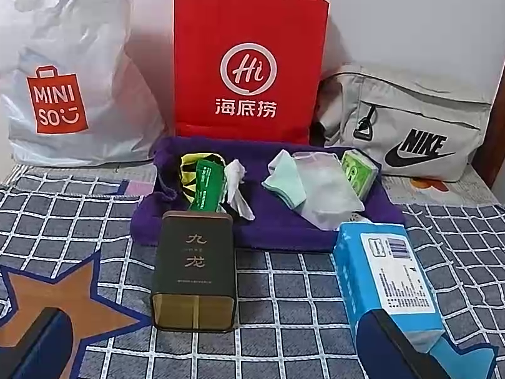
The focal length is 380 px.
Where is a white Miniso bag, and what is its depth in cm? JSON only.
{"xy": [65, 68], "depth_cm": 46.0}
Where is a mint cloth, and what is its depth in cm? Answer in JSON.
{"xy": [284, 177], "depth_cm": 52.4}
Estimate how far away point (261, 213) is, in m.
0.527
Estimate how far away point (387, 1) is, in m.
0.584
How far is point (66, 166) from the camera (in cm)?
58.1
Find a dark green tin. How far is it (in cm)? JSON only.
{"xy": [193, 274], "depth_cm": 36.0}
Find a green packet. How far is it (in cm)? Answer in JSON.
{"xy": [359, 171], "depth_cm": 51.8}
